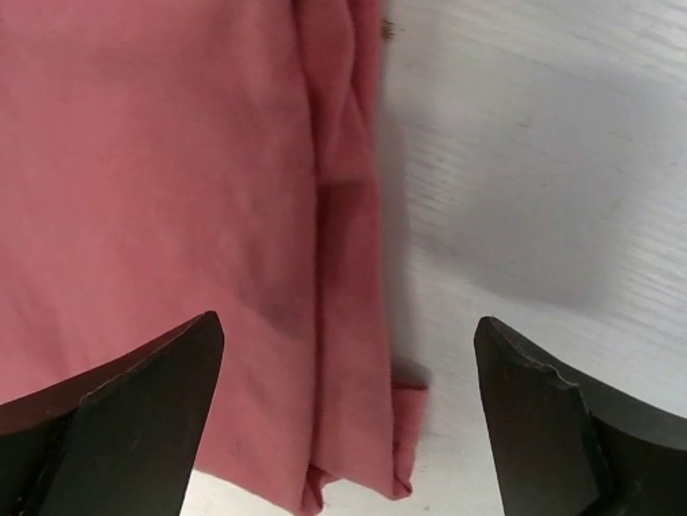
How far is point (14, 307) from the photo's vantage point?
222 millimetres

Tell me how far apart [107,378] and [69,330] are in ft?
0.45

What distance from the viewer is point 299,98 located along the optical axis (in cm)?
13.5

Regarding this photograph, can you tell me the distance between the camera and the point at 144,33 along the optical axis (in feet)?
0.46

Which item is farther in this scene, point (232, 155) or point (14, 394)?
point (14, 394)

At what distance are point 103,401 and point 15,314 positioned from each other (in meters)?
0.17

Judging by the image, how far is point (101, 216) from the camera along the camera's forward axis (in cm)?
18.2

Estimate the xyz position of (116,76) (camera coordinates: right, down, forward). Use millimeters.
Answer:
(-64, -51, 153)

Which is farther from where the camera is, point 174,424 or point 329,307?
point 329,307

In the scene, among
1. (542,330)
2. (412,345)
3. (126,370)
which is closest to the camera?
(126,370)

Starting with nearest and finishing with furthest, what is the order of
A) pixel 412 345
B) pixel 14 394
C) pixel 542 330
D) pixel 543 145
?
pixel 543 145 < pixel 542 330 < pixel 412 345 < pixel 14 394

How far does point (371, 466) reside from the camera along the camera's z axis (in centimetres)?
18.4

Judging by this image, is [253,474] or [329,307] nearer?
[329,307]

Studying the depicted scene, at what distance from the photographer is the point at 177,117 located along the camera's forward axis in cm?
15.2

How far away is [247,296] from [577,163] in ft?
0.34

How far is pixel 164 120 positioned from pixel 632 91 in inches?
4.83

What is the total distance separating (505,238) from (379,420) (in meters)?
0.07

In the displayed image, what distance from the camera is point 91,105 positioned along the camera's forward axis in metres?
0.16

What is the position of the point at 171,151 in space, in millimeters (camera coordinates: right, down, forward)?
(-50, -31, 158)

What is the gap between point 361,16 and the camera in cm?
13.2

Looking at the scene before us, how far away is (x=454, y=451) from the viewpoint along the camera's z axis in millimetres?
195

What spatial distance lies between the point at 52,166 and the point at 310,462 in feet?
0.44

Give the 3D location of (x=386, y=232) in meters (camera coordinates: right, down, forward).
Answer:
(0.013, -0.008, 0.164)
